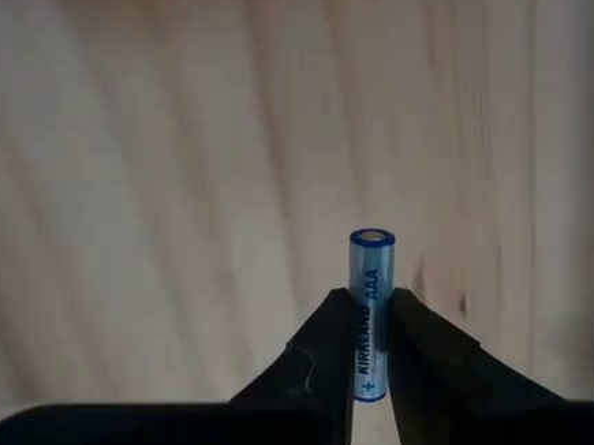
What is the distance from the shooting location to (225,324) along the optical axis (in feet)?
0.605

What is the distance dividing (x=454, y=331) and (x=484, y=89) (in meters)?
0.111

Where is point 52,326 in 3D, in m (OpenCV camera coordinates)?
(-0.098, 0.042, 0.182)

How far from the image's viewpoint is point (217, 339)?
0.186m

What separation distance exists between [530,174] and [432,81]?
0.054 metres

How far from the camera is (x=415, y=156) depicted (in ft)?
0.538

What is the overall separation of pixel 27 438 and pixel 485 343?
191 millimetres

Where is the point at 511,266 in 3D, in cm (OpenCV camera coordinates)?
(9.0, 1.9, 17.9)

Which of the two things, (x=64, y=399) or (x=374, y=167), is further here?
(x=64, y=399)

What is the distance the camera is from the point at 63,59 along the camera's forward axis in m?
0.152

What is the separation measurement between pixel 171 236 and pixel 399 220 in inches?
3.47

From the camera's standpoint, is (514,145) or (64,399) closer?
(514,145)

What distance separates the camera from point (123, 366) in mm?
189

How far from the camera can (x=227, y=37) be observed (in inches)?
5.90

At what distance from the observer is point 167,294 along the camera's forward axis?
17.9 cm

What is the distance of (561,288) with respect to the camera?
18.3 centimetres

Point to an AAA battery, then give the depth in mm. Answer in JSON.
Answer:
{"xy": [369, 291], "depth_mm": 97}
